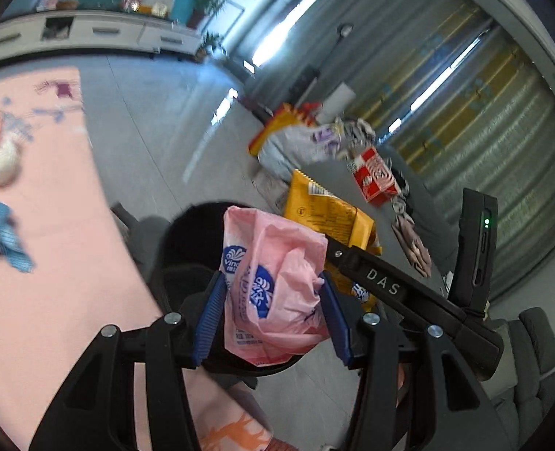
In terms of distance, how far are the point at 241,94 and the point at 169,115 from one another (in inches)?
41.46

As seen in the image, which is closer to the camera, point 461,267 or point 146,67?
point 461,267

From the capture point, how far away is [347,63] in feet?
4.740

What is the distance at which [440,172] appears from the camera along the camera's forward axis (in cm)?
133.0

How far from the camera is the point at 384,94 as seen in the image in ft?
4.598

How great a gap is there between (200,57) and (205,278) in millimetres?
2303

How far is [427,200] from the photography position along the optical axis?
1.151 m

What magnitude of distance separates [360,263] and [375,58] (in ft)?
6.405

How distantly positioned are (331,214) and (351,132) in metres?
1.146

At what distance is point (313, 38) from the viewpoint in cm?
147.0

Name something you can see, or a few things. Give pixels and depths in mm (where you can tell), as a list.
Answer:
- chip bag (328,211): 192 mm
- crumpled pink tissue wrapper (276,281): 85 mm
- pink tablecloth (53,222)

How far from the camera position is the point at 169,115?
1015 millimetres

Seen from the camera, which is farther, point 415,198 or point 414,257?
point 415,198

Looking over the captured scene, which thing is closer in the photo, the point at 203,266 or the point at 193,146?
the point at 203,266

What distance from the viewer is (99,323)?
5.01 inches

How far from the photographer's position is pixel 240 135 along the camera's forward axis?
4.424ft

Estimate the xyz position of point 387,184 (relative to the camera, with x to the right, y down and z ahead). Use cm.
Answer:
(38.0, -13.9, 69.9)

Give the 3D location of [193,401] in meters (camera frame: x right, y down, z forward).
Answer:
(-0.070, 0.150, 0.138)
